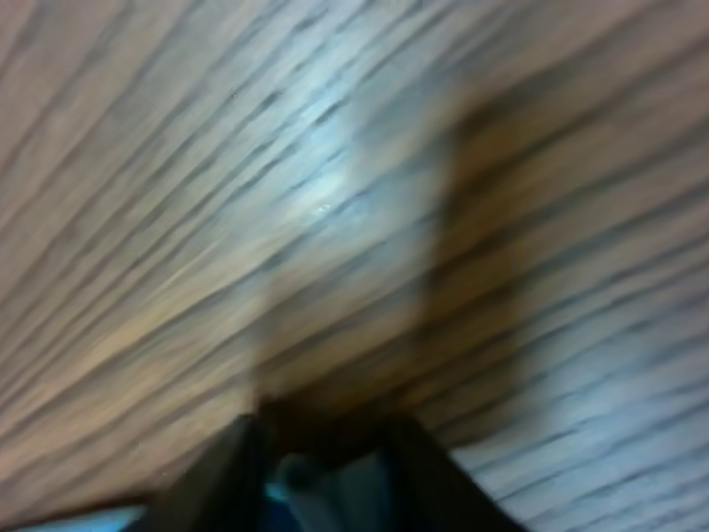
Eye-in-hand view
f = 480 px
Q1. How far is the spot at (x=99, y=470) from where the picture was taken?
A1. About 11.2 cm

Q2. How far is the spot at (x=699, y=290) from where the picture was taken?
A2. About 8.2 cm

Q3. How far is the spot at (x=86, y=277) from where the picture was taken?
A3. About 9.9 cm

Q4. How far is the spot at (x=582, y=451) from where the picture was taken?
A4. About 9.3 cm

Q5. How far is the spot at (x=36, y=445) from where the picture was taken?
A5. About 11.4 cm

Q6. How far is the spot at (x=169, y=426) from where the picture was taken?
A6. About 10.6 cm

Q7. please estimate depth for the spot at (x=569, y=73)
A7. About 7.6 cm

